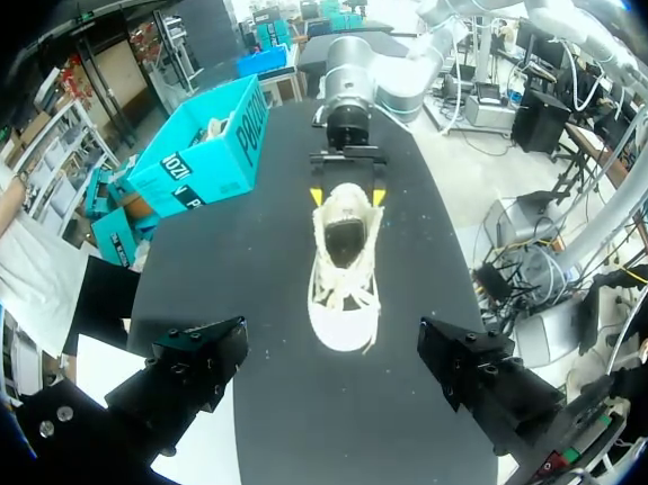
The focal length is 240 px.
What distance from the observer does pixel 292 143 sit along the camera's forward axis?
58.0 cm

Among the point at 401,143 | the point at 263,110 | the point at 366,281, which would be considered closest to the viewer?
the point at 366,281

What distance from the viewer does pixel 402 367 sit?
28.0 cm

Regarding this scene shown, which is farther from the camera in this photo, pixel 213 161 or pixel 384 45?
pixel 384 45

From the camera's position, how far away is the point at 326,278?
0.950 ft

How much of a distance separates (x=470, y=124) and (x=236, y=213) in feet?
6.559

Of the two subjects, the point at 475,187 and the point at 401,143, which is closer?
the point at 401,143

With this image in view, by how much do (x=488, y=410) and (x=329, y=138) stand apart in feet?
1.292

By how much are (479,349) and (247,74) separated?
1630mm

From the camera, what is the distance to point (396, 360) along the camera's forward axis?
28.7 centimetres

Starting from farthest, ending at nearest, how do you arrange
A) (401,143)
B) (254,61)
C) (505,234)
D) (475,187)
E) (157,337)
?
(475,187) > (254,61) > (505,234) > (401,143) > (157,337)

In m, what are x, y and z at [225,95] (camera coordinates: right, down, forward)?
(-0.331, -0.486, 0.627)

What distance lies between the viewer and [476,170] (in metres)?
1.376

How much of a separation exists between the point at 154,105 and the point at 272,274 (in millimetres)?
4344

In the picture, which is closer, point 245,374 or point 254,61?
point 245,374

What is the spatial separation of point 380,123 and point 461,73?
201.4cm

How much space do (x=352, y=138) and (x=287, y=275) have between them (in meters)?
0.246

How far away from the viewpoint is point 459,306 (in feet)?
1.005

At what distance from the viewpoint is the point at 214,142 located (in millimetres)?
381

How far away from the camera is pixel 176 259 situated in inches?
17.65

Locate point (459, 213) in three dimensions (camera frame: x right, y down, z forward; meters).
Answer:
(0.782, -0.170, 1.214)

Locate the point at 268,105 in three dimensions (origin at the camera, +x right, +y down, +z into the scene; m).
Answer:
(-0.433, -1.045, 1.562)

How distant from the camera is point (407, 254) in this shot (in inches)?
14.44
